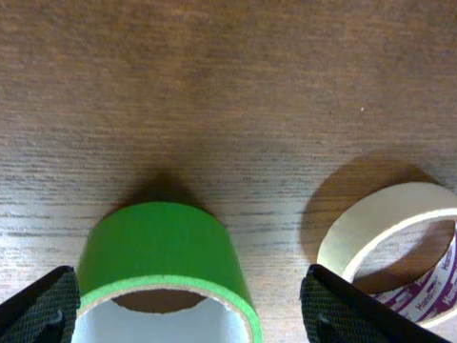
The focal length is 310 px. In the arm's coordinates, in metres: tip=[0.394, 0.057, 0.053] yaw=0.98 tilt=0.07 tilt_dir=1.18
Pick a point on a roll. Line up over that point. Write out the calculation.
Roll: at (429, 300)
Going straight down, the gripper lands at: (184, 183)
Gap right in the picture ≈ 0.148 m
Gap up in the picture ≈ -0.077 m
Picture right, in the arm's axes = (cos(yaw), sin(yaw)) = (cos(0.98), sin(0.98)) = (0.557, 0.830)
Picture up, in the arm's axes = (-sin(yaw), cos(yaw)) = (-0.830, 0.557)
Move = gap right × picture right + gap up × picture up = 0.148 × (0.557, 0.830) + (-0.077) × (-0.830, 0.557) = (0.146, 0.080) m
Goal = tip + move = (0.394, 0.057) + (0.146, 0.080) = (0.540, 0.137) m
Distance to move = √(0.146² + 0.080²) = 0.166 m
Lined up already (within 0.02 m)? 0.166 ≥ 0.02, so no
